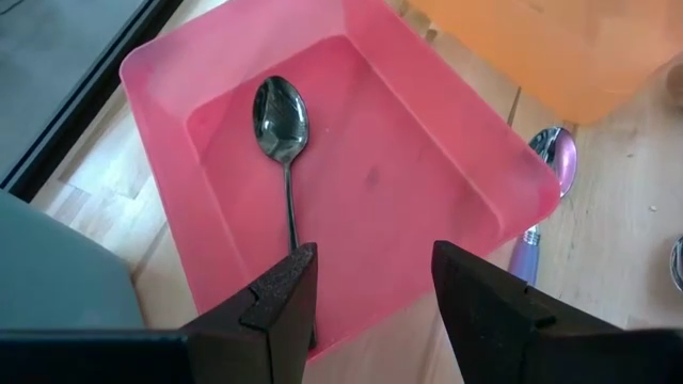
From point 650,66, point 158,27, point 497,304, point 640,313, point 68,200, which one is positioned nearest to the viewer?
point 497,304

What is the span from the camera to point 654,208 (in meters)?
0.217

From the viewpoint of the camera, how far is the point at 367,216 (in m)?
0.245

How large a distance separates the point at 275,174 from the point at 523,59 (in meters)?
0.200

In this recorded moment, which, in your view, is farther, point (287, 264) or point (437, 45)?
point (437, 45)

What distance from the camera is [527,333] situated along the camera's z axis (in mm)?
60

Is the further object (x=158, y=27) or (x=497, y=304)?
(x=158, y=27)

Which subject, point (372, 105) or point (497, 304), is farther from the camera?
point (372, 105)

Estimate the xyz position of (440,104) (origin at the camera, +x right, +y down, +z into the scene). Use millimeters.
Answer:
(66, -63, 238)

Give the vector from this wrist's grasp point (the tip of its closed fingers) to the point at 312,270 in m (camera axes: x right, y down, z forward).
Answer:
(-0.019, 0.001, -0.018)

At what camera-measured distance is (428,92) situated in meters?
0.243

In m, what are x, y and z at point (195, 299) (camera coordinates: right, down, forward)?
(-0.081, 0.057, 0.187)

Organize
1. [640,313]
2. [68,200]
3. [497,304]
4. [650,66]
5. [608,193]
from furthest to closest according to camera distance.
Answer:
[68,200], [650,66], [608,193], [640,313], [497,304]

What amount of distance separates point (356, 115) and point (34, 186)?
0.939ft

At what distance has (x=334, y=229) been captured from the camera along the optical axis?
0.245 m

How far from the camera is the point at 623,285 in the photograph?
0.203 meters

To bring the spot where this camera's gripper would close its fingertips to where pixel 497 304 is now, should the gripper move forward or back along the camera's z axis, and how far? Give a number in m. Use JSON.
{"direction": "back", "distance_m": 0.040}

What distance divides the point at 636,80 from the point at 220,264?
332mm

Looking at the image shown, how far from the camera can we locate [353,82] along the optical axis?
0.967 ft

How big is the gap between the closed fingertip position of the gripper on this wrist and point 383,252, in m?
0.126

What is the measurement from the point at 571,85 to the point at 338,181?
0.168m

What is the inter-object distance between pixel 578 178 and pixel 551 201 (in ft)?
0.244

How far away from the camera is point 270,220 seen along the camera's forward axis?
0.256m

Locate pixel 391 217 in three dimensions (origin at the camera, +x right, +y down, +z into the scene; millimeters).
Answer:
(33, 15, 242)

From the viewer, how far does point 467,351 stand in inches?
3.26

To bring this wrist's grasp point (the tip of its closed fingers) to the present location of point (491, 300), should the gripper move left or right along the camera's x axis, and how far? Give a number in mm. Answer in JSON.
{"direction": "right", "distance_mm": 20}

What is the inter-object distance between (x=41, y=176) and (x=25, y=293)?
0.211 meters
